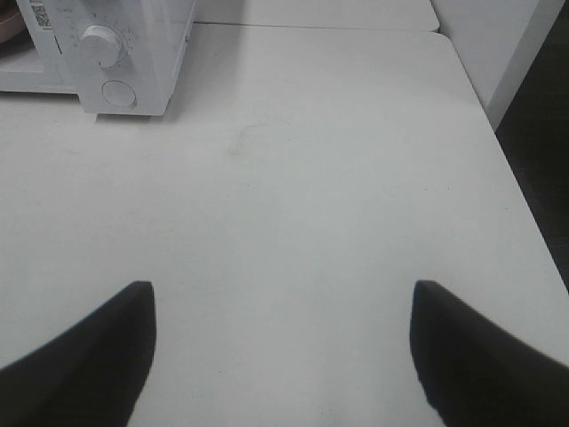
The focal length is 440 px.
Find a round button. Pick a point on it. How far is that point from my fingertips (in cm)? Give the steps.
Where the fingertips would meet: pixel (285, 311), depth ≈ 12.0 cm
Round button: pixel (119, 93), depth ≈ 49.1 cm
Ahead = object depth - fingertip depth = 49.1 - 12.0 = 37.1 cm
Right of the fingertips ≈ -18.2 cm
Down from the fingertips ≈ -14.3 cm
Distance = √(ahead² + right² + down²) = √(37.1² + (-18.2)² + (-14.3)²) = 43.7 cm
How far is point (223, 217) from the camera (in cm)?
44.1
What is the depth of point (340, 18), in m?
0.702
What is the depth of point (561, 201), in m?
1.346
